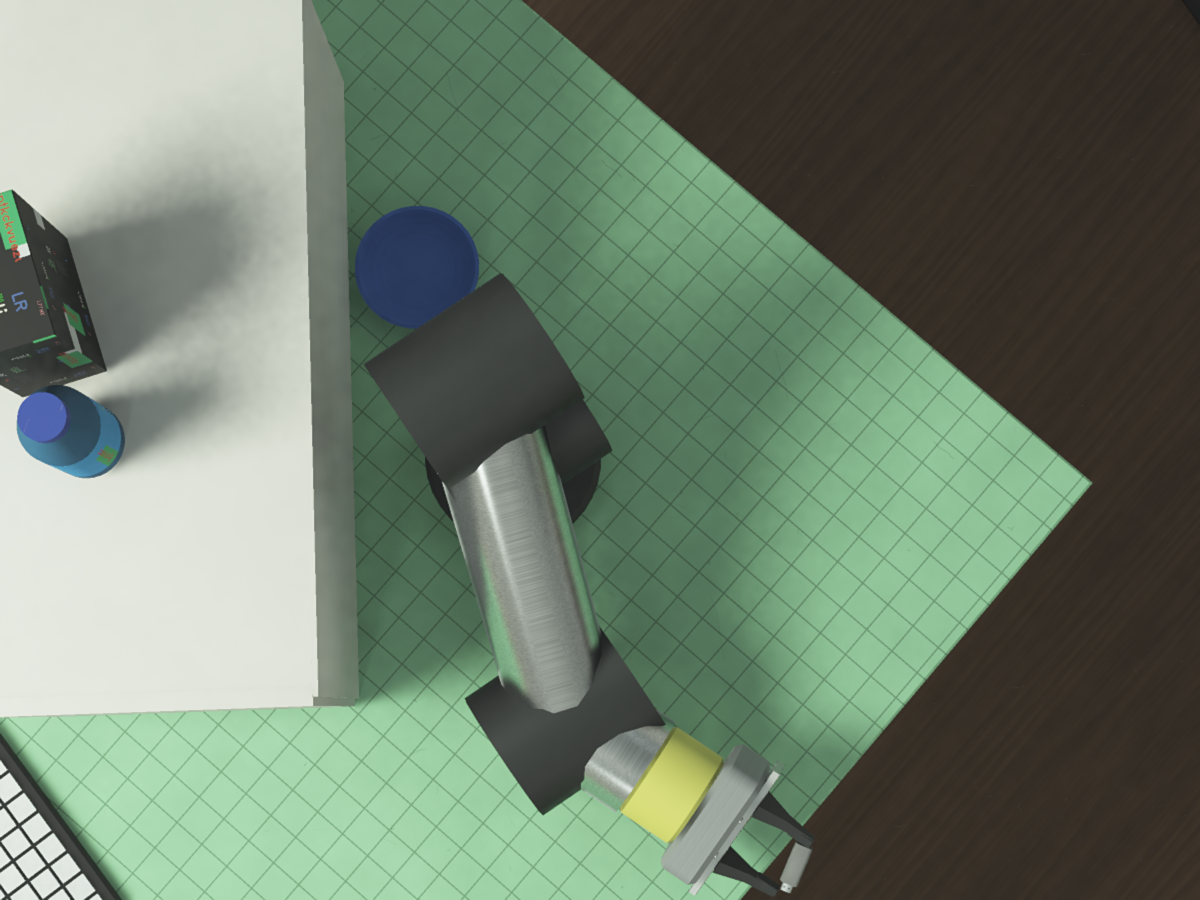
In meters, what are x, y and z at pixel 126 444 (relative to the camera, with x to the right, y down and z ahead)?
(-0.314, -0.004, 1.673)

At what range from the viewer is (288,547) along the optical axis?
1666 millimetres

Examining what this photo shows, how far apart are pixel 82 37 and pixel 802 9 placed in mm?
1386

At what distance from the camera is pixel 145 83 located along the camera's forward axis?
1.70 m

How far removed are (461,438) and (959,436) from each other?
1.572ft

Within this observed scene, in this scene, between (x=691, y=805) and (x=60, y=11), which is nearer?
(x=60, y=11)

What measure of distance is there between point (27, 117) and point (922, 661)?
785mm

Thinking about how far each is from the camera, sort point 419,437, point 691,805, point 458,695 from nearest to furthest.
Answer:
point 419,437 → point 691,805 → point 458,695

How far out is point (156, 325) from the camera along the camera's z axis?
1.68 metres

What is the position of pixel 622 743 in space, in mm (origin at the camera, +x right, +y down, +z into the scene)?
(16, 211, 1818)

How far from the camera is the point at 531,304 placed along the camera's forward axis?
1.98 meters

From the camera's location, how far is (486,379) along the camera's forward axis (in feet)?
5.45

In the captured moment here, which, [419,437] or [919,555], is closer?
[419,437]

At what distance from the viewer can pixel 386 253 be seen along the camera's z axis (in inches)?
77.89

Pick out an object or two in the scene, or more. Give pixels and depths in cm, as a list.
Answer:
- bottle [70,431]: 155.4 cm

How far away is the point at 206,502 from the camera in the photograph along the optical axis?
1669mm

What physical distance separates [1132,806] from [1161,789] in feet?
0.12

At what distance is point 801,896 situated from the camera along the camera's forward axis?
2.83 meters
